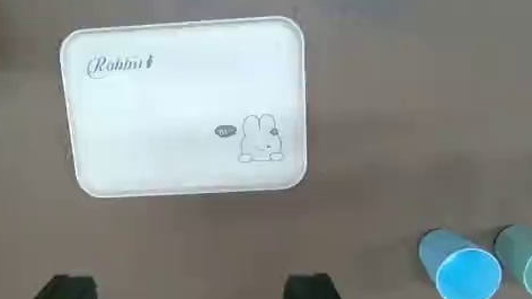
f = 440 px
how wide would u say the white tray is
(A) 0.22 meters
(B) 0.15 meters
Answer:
(A)
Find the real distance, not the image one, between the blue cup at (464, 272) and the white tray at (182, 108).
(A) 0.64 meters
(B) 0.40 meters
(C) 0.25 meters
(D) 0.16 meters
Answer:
(B)
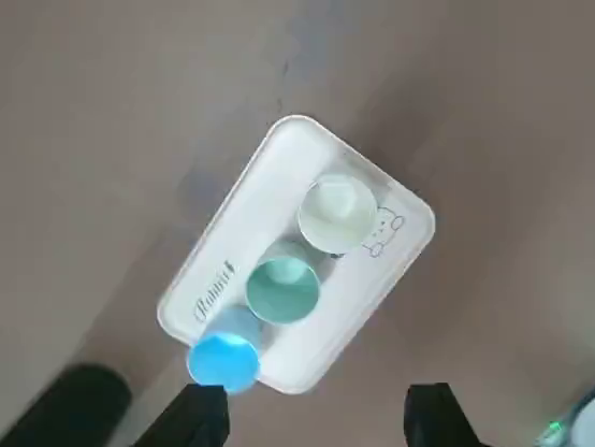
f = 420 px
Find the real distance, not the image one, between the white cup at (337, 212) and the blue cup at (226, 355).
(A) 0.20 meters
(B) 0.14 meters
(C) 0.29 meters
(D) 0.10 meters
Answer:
(A)
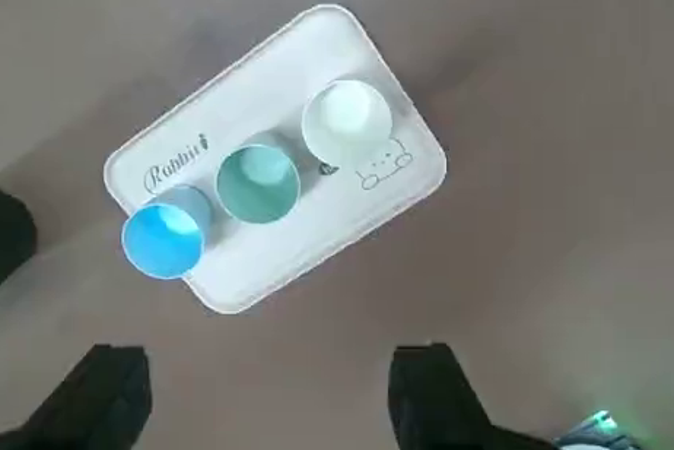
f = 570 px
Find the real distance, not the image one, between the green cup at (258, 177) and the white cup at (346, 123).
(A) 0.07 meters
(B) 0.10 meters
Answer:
(B)
